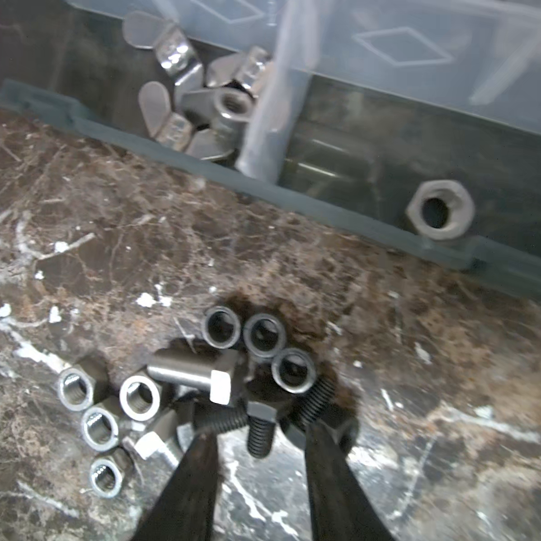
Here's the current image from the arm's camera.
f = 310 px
If the photo were rotated 180 degrees, which side of the black screw located at <258, 443> would the single hex nut located at <437, 209> be on, right or left? Left
If a flashlight at the single hex nut located at <437, 209> were aimed straight at the black screw located at <258, 443>, which way across the photo would its beam point, left or right? Left
